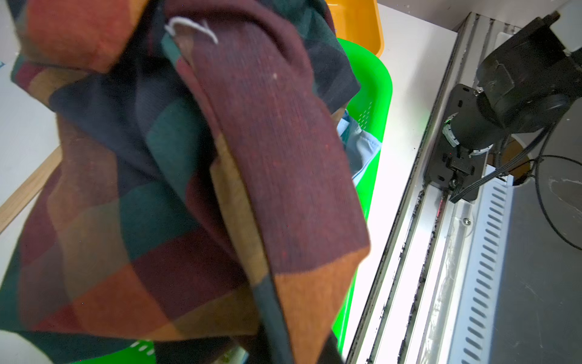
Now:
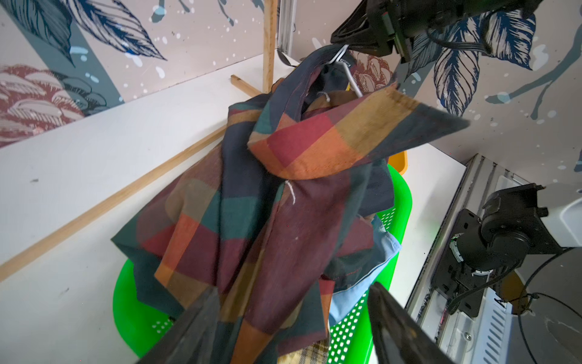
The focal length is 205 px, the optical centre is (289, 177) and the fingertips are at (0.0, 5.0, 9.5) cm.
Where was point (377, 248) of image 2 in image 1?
[352, 153]
